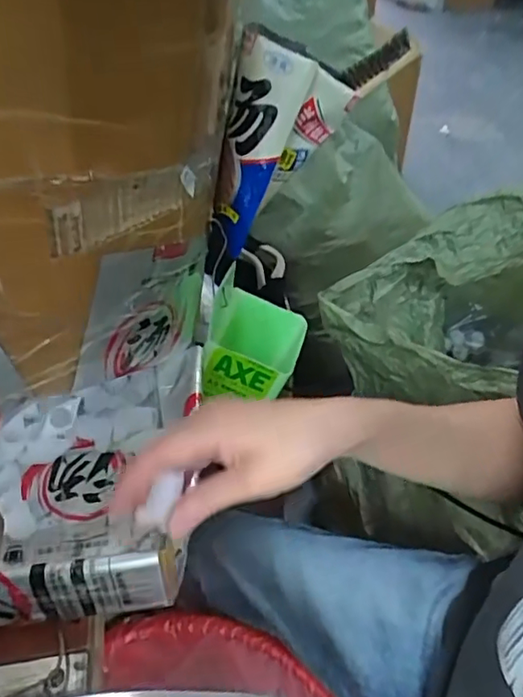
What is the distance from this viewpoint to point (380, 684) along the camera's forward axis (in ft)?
1.519

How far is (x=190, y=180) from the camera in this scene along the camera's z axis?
0.373 meters

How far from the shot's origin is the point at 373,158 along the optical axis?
1186 mm

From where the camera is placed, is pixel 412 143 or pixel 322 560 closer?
pixel 322 560

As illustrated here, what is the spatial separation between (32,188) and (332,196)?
3.167 feet

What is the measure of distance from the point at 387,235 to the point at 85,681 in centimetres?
102.5

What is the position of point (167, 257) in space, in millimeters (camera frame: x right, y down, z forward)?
(-66, -64, 391)

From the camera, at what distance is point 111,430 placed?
431 mm

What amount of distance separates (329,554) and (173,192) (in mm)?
361

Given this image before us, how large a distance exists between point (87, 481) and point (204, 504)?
136 mm

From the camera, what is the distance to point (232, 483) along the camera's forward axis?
1.049ft

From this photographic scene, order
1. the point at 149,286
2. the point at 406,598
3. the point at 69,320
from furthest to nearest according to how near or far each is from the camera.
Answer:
the point at 406,598 > the point at 149,286 > the point at 69,320

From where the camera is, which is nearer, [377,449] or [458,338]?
[377,449]

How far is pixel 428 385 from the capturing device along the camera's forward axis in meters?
0.575

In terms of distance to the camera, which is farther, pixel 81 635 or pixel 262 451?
pixel 81 635

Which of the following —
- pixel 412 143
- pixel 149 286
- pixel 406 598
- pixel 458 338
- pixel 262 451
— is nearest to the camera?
pixel 262 451

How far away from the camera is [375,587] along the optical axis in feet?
1.620

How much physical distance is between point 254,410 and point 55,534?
17.4 centimetres

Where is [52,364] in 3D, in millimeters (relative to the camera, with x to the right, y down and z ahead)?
(-136, 10, 365)

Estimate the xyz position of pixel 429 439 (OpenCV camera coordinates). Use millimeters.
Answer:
(113, 61, 377)

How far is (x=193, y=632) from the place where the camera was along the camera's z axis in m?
0.527

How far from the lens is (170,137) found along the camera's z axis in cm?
46.1

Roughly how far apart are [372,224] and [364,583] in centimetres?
87.2
